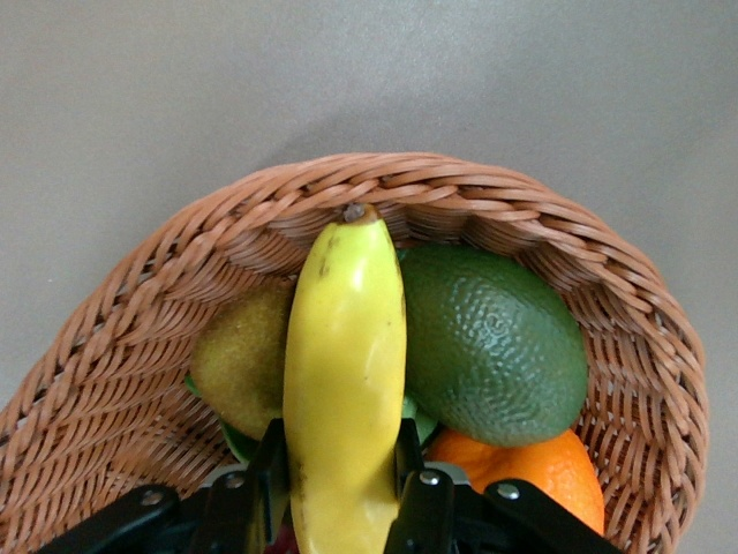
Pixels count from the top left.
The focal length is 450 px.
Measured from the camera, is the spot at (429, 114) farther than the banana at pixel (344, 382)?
yes

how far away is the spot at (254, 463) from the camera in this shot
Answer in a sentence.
I'd say 5.0 in.

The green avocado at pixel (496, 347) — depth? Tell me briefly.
5.6 in from the camera.

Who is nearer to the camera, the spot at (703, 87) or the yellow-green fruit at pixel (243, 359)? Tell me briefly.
Should be the yellow-green fruit at pixel (243, 359).

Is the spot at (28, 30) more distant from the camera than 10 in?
no

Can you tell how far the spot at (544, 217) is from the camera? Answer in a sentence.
That's 5.3 in.

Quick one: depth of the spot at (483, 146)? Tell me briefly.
Looks like 7.7 in.

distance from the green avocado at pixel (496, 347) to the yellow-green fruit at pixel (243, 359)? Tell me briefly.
3.4 in

